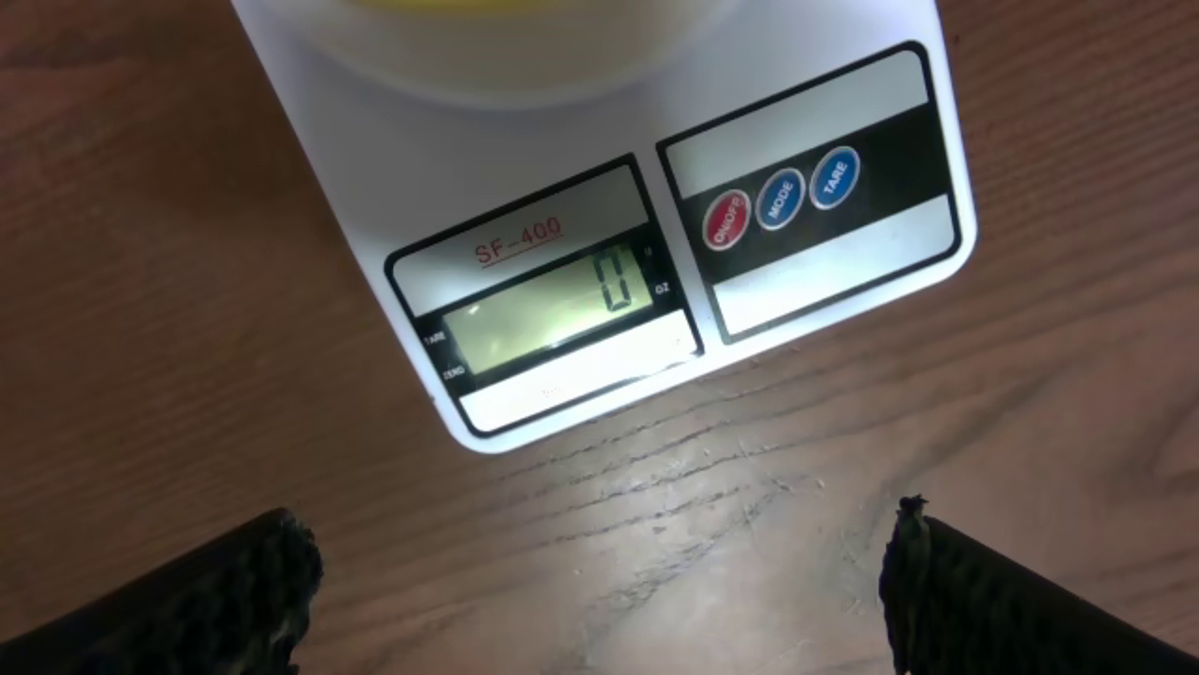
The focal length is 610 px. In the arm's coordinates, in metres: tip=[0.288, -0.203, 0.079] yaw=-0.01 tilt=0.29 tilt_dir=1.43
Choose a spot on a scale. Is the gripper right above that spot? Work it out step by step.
Scale: at (630, 218)
Spot straight below the gripper: (589, 414)
Offset right in the picture ≈ 0.009 m
Offset up in the picture ≈ 0.053 m
Picture right, in the arm's axes = (cos(yaw), sin(yaw)) = (cos(-0.01), sin(-0.01)) = (1.000, -0.010)
Picture up, in the arm's axes = (-sin(yaw), cos(yaw)) = (0.010, 1.000)
Move = offset right * picture right + offset up * picture up = 0.009 * (1.000, -0.010) + 0.053 * (0.010, 1.000) = (0.010, 0.053) m
Target = tip + move = (0.288, -0.203) + (0.010, 0.053) = (0.298, -0.150) m
Length of the move = sqrt(0.010^2 + 0.053^2) = 0.054 m
Lined up (within 0.02 m)? 0.054 >= 0.02, so no
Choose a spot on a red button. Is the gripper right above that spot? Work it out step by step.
Red button: at (725, 218)
Spot straight below the gripper: (589, 414)
Offset right in the picture ≈ 0.033 m
Offset up in the picture ≈ 0.053 m
Picture right, in the arm's axes = (cos(yaw), sin(yaw)) = (cos(-0.01), sin(-0.01)) = (1.000, -0.010)
Picture up, in the arm's axes = (-sin(yaw), cos(yaw)) = (0.010, 1.000)
Move = offset right * picture right + offset up * picture up = 0.033 * (1.000, -0.010) + 0.053 * (0.010, 1.000) = (0.034, 0.053) m
Target = tip + move = (0.288, -0.203) + (0.034, 0.053) = (0.322, -0.150) m
Length of the move = sqrt(0.034^2 + 0.053^2) = 0.063 m
Lined up (within 0.02 m)? 0.063 >= 0.02, so no
